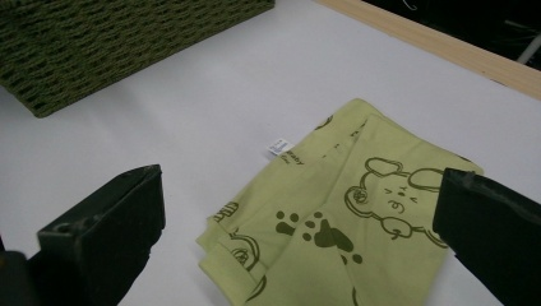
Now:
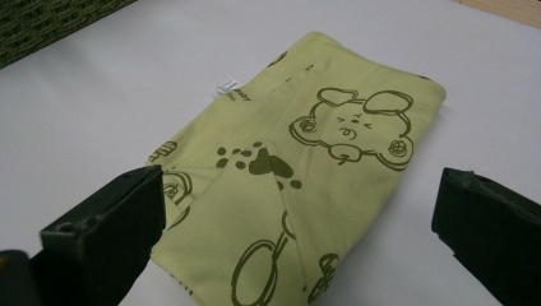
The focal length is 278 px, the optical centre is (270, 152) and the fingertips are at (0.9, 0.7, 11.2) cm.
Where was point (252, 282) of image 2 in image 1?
out of view
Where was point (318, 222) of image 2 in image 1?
[382, 299]
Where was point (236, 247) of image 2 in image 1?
out of view
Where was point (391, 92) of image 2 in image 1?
[434, 170]
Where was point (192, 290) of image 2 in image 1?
out of view
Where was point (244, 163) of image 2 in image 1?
[309, 235]
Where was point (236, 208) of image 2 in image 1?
[309, 282]
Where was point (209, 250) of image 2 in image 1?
out of view
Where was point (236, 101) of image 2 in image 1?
[290, 164]
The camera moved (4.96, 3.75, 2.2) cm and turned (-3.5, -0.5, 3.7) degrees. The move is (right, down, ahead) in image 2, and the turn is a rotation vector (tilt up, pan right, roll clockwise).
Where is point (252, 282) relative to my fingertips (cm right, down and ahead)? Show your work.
In image 1: out of view, so can't triangulate
Estimated depth ≈ 12.3 cm
Right of the camera = (x − centre x) × depth ÷ focal length = (252 − 270) × 12.3 ÷ 278 = -0.8 cm
Down from the camera = (y − centre y) × depth ÷ focal length = (282 − 152) × 12.3 ÷ 278 = 5.8 cm
From the fingertips = (right, down, depth) − fingertips = (-0.8, 5.8, 12.3) − (0.9, 0.7, 11.2) = (-1.7, 5.1, 1.1) cm
Would closing now pinch that exact spot? no
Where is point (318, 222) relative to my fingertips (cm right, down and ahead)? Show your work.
In image 1: (382, 299)
Lens distortion: small
Corrected for the turn = (382, 299) rotated by (3.5, 0.5, -3.7) degrees = (390, 271)
Parallax in x = 390 − 318 = 72 px
Pixels from centre = 390 − 270 = 120 px
Depth = (focal length × move right − pixels from centre × move ahead) ÷ parallax = (278 × 4.96 − 120 × 2.2) ÷ 72 = (1378.88 − 264) ÷ 72 = 1114.88 ÷ 72 = 15.5 cm
Right of the camera = (x − centre x) × depth ÷ focal length = (318 − 270) × 15.5 ÷ 278 = 2.7 cm
Down from the camera = (y − centre y) × depth ÷ focal length = (222 − 152) × 15.5 ÷ 278 = 3.9 cm
From the fingertips = (right, down, depth) − fingertips = (2.7, 3.9, 15.5) − (0.9, 0.7, 11.2) = (1.8, 3.2, 4.3) cm
Would closing now pinch that exact spot? no
